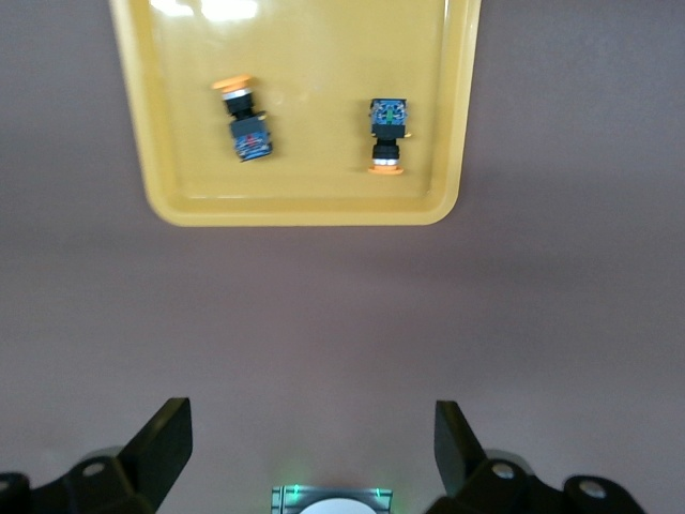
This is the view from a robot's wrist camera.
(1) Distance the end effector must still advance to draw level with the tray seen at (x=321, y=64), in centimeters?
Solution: The tray seen at (x=321, y=64) is 28.3cm ahead.
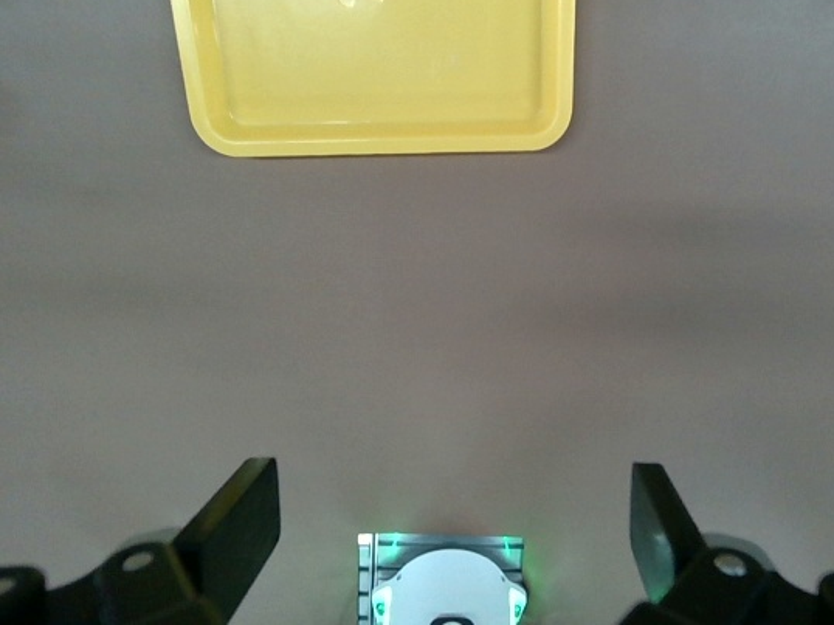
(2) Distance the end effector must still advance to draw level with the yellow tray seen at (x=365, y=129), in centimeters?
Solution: The yellow tray seen at (x=365, y=129) is 40.4cm ahead.
